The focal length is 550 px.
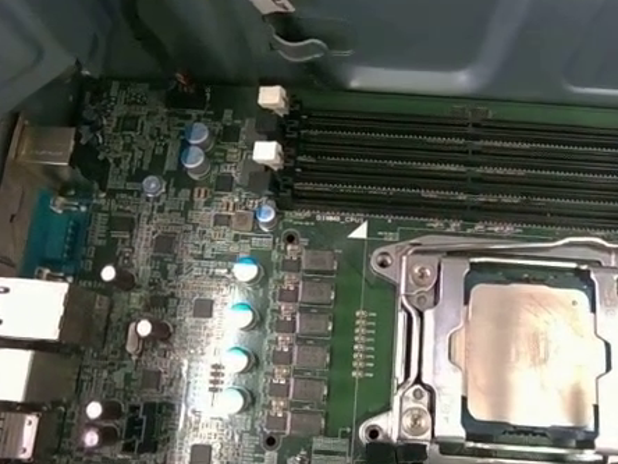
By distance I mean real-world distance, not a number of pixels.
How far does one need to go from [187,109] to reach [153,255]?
0.181 ft

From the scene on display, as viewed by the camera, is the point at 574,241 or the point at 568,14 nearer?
the point at 568,14

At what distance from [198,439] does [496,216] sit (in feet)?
0.40

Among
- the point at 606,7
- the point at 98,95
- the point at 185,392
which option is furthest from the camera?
the point at 98,95

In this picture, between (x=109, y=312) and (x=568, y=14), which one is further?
(x=109, y=312)

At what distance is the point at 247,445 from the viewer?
17.3 cm

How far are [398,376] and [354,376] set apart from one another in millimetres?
14

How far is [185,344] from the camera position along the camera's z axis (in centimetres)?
18.3

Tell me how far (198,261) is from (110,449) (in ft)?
0.21

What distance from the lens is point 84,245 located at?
0.20m

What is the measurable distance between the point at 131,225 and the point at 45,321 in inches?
1.87

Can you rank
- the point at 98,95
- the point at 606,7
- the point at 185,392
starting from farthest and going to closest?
the point at 98,95 → the point at 185,392 → the point at 606,7

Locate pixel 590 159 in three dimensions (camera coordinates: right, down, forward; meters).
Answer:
(0.099, -0.025, 0.186)

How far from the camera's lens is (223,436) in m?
0.17

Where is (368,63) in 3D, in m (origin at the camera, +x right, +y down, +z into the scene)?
(0.021, -0.059, 0.195)

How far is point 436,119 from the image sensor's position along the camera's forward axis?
0.640 ft

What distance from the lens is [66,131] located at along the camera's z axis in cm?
17.9

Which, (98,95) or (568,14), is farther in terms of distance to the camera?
(98,95)

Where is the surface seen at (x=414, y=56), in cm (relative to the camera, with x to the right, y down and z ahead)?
(3.6, -5.9, 18.7)

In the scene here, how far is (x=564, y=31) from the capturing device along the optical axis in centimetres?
16.1

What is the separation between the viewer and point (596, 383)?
162 mm

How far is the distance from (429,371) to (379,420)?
22 mm

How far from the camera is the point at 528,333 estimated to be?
0.546 ft
